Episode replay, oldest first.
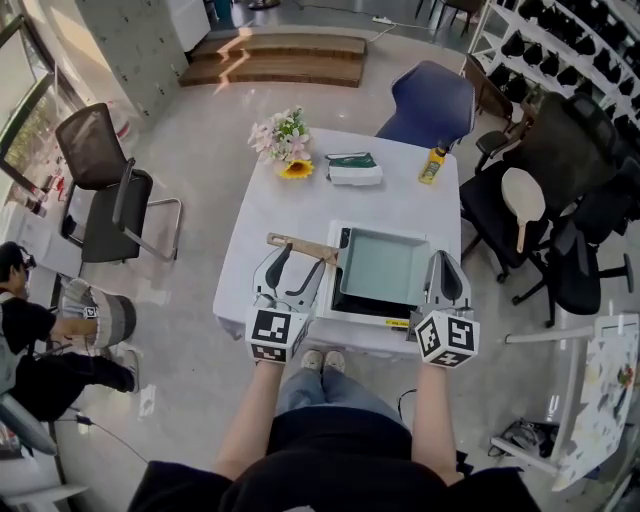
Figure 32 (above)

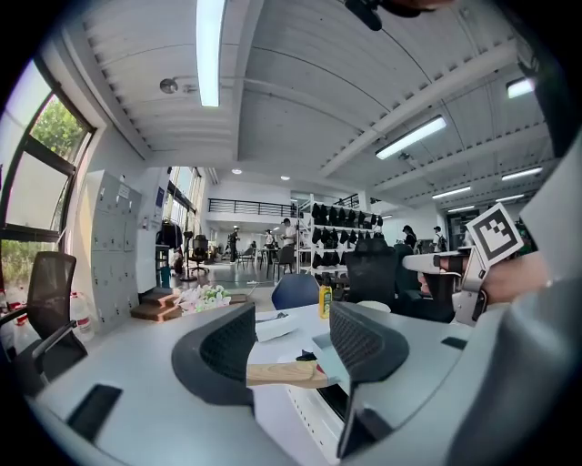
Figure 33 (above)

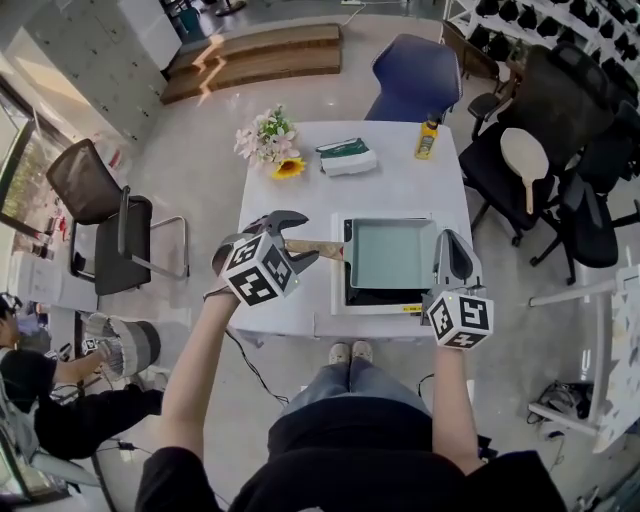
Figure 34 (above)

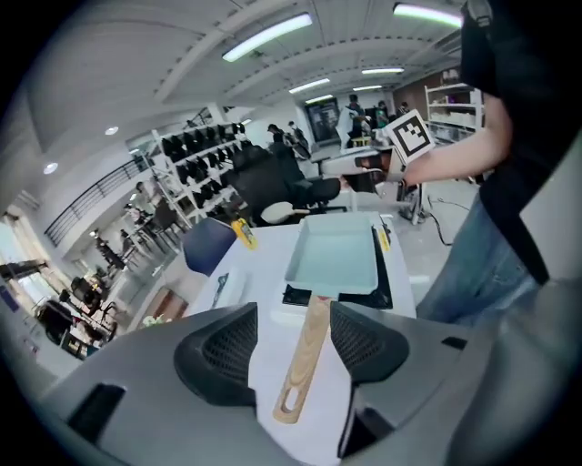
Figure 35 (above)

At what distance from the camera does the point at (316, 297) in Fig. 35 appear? I'd say 0.20 metres.
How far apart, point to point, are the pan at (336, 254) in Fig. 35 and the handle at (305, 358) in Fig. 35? Estimated: 0.22 metres.
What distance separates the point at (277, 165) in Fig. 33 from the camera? Estimated at 2.68 metres.
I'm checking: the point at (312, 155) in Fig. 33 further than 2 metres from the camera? yep
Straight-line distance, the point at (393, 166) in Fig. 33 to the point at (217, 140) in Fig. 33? Somewhere around 3.67 metres.
